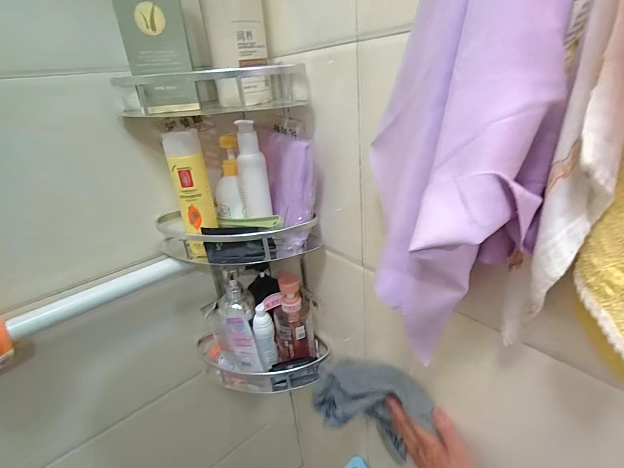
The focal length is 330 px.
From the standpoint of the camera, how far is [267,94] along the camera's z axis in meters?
0.476

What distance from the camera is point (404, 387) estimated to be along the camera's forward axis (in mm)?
492

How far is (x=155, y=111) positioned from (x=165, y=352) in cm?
99.2

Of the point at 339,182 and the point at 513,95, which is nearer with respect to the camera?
the point at 513,95

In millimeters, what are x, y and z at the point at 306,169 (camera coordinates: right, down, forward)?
(-8, -93, 471)

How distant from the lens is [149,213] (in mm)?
658

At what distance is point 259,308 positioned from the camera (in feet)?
1.999

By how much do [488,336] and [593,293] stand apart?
0.585 feet

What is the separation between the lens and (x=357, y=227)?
47.6 centimetres

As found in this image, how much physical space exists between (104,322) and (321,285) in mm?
615

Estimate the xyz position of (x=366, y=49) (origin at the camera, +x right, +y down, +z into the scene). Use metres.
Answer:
(0.062, -0.208, 0.367)

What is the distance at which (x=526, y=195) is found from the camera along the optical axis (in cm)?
20.2

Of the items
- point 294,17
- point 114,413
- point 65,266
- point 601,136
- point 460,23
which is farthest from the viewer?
point 114,413

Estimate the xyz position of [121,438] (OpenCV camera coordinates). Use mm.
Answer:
(-383, 411, 656)

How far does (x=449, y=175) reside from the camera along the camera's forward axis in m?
0.220

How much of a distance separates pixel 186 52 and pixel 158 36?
0.035 meters

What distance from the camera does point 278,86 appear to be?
0.500m

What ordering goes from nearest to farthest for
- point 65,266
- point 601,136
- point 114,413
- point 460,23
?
point 601,136, point 460,23, point 65,266, point 114,413

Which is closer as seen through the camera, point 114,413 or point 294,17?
point 294,17

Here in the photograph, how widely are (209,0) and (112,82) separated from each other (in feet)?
0.570

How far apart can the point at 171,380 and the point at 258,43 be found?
1.234 m

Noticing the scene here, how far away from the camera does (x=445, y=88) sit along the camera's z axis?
8.79 inches

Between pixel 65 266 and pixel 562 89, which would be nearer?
pixel 562 89
